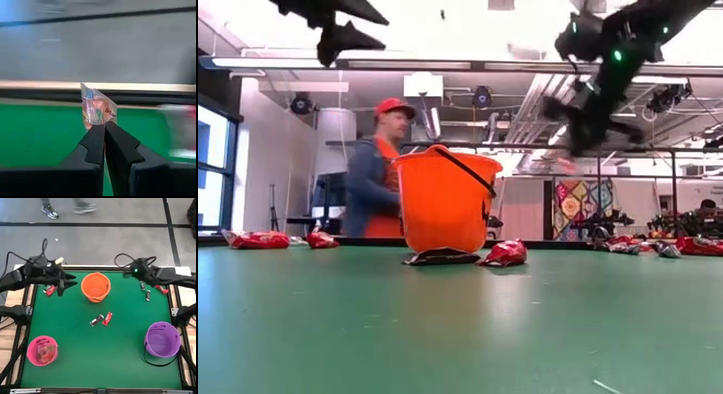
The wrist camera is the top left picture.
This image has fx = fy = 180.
- depth from camera for the spot at pixel (16, 111)
Use cm.
= 32.6
- Check: the spot at pixel (175, 145) nearer than 60cm to camera?
= yep
- From this vantage point, how far off is the spot at pixel (100, 73) in cm?
= 138.1
- How far is the spot at pixel (100, 73) from the spot at pixel (178, 110) in cm?
= 114.2
- What's nearer the camera in this picture, the spot at pixel (62, 19) or the spot at pixel (178, 110)?
= spot at pixel (178, 110)
- Estimate depth: the spot at pixel (50, 28). Use cm.
= 173.8
- What is the true 3D distance from the spot at pixel (16, 111) to the spot at pixel (62, 19) in cm?
= 169.6
